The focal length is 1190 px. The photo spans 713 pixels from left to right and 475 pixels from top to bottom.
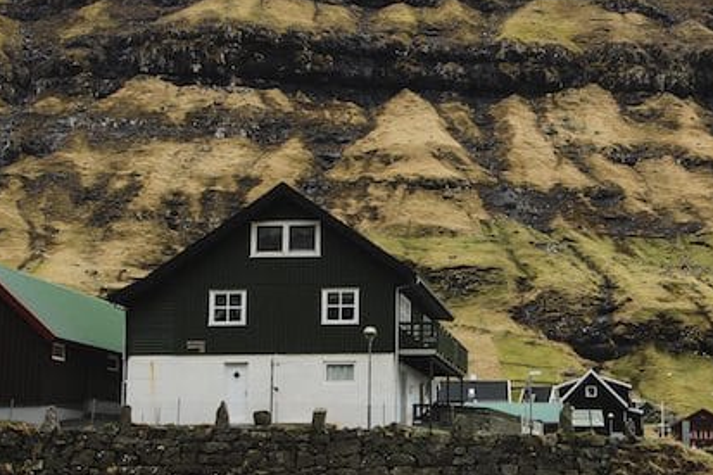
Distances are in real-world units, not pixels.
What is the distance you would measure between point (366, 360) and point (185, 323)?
772 centimetres

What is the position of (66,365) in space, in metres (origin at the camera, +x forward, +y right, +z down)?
(53.24, -12.56, 5.65)

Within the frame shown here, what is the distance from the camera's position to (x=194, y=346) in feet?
164

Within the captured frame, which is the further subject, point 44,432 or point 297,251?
point 297,251

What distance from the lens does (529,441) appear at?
35211 mm

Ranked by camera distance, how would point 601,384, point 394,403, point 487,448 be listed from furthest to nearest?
1. point 601,384
2. point 394,403
3. point 487,448

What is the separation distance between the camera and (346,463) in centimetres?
3460

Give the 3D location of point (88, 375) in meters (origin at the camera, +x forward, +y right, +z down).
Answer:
(55.58, -12.13, 6.38)

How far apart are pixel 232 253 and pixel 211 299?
2.13 metres

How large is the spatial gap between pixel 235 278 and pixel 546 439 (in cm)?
1892

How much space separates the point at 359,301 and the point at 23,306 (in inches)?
577

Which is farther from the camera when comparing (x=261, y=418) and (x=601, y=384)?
(x=601, y=384)

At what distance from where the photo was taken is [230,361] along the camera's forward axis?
163 ft

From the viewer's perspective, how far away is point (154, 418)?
49485 millimetres

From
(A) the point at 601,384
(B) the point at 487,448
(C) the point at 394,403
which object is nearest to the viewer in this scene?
(B) the point at 487,448

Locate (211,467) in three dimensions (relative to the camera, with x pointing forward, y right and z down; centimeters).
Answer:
(3485, -418, 671)

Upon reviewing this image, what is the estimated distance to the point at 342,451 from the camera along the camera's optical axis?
34.7 metres

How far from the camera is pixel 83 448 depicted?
3523cm

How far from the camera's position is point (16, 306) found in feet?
172

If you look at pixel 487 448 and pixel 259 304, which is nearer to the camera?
pixel 487 448

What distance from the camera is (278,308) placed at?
4974 centimetres

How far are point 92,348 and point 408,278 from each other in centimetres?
1568

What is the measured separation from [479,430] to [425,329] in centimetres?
1554
